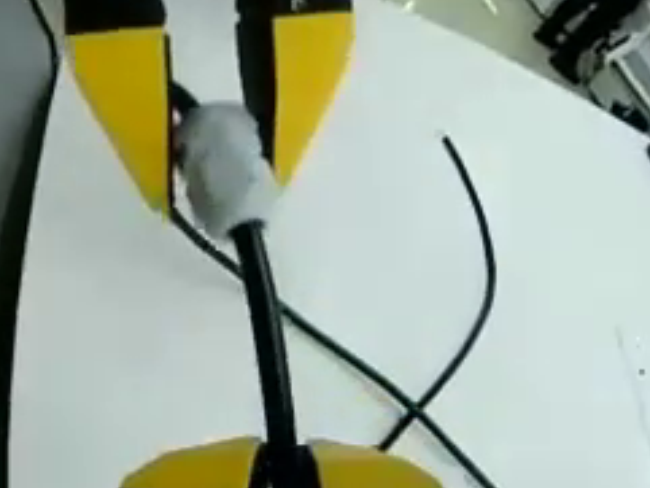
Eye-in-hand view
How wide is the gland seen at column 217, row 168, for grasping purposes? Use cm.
1.8 centimeters
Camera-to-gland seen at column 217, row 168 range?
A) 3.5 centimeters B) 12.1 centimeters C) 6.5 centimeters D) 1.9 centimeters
B) 12.1 centimeters
